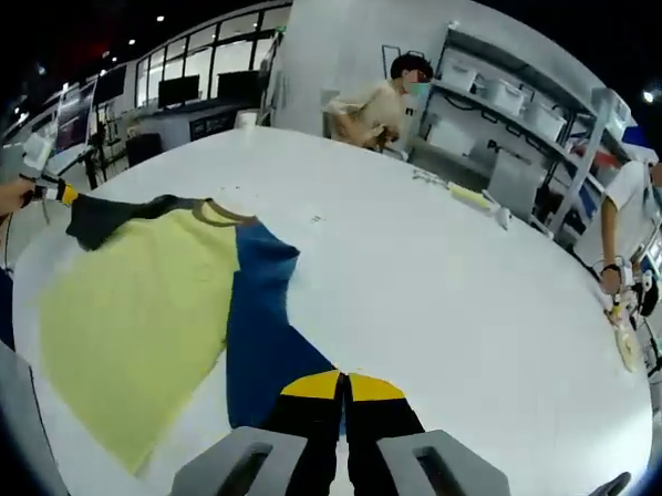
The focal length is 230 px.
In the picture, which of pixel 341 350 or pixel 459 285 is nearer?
pixel 341 350

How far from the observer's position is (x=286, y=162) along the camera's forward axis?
630 mm

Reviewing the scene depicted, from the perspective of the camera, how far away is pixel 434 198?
0.606 metres

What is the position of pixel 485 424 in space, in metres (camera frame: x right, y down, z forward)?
(0.182, 0.202, 0.169)

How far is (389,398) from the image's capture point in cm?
7.5

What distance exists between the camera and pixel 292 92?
2.151 m

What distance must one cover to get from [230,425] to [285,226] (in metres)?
0.309

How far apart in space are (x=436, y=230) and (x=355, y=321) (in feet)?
1.010

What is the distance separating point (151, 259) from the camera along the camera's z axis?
27.8cm

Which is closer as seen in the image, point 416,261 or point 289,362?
point 289,362

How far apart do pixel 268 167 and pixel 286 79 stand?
2.252 meters

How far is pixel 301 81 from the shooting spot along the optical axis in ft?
6.772

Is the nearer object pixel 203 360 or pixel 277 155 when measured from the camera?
pixel 203 360

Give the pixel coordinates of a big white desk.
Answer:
(444, 288)

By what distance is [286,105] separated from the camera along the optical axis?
7.420ft

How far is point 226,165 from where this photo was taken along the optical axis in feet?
1.882

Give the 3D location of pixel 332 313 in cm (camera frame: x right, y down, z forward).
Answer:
(0.2, 7.9, 27.3)

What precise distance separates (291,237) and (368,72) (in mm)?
2511
